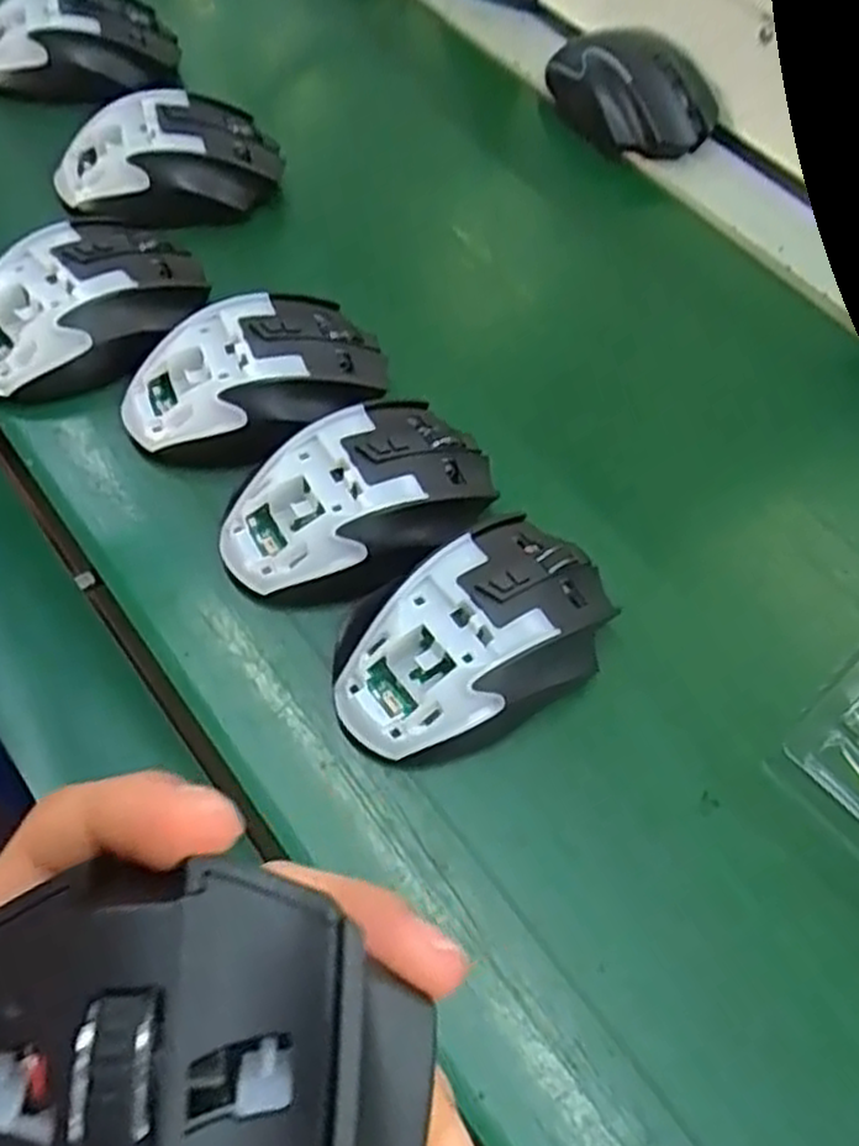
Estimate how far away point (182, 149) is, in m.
0.43
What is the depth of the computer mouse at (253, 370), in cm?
37.4
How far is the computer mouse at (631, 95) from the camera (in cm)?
52.1
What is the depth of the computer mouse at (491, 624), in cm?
32.0
